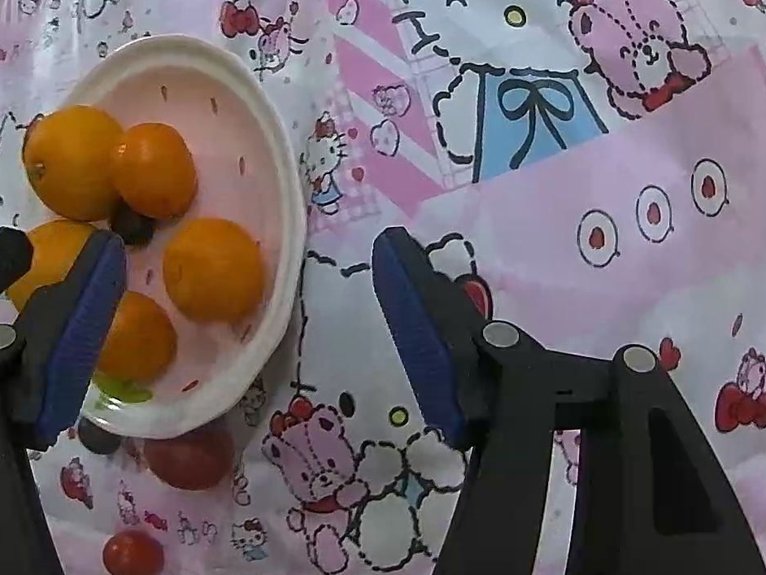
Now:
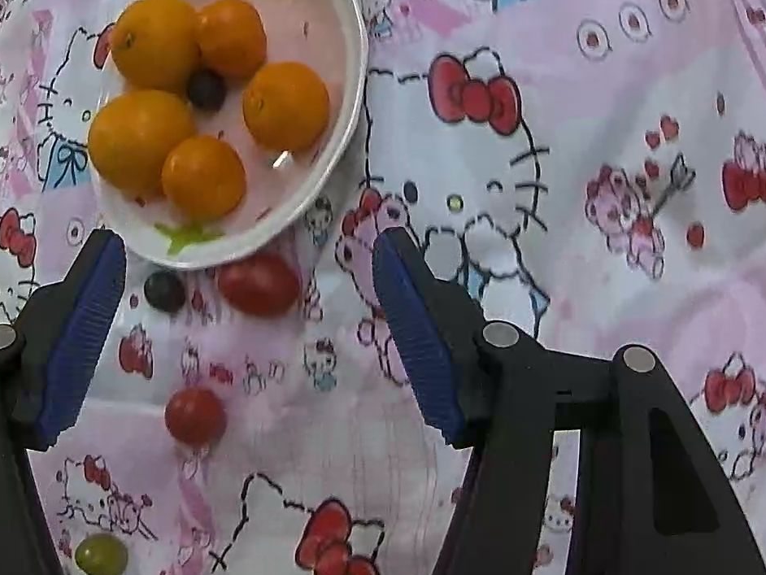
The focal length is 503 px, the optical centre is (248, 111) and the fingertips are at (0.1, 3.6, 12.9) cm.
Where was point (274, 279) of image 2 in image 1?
[200, 455]
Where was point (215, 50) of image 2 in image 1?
[132, 195]
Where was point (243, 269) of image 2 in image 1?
[165, 446]
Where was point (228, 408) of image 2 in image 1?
[165, 552]
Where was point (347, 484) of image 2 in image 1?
out of view
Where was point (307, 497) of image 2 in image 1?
out of view
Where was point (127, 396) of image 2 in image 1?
[70, 519]
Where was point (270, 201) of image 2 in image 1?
[198, 371]
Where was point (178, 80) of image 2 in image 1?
[99, 213]
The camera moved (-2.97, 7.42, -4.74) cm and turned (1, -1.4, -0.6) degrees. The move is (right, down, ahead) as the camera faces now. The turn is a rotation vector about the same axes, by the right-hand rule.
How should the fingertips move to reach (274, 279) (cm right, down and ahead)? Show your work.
Match in image 1: (200, 455)
Lens distortion: too large to triangulate
Depth ≈ 22.1 cm
Right of the camera ≈ 1.2 cm
Down from the camera ≈ 7.7 cm
Offset = (right, down, depth) − fingertips = (1.2, 7.7, 22.1) − (0.1, 3.6, 12.9) = (1.1, 4.1, 9.2) cm
Between the fingers? no
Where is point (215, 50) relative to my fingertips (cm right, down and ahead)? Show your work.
Match in image 1: (132, 195)
Lens distortion: small
Corrected for the turn = (132, 195) rotated by (-1, 1.4, 0.6) degrees = (144, 202)
Shift in y = 202 − 50 = 152 px
Pixels from centre = 202 − 111 = 91 px
Depth = (focal length × move down − pixels from centre × move ahead) / shift = (503 × 7.42 − 91 × (-4.74)) / 152 = (3732.26 − (-431.34)) / 152 = 4163.6 / 152 = 27.4 cm
Right of the camera = (x − centre x) × depth / focal length = (215 − 248) × 27.4 / 503 = -1.8 cm
Down from the camera = (y − centre y) × depth / focal length = (50 − 111) × 27.4 / 503 = -3.3 cm
Offset = (right, down, depth) − fingertips = (-1.8, -3.3, 27.4) − (0.1, 3.6, 12.9) = (-1.9, -6.9, 14.5) cm
Between the fingers? no
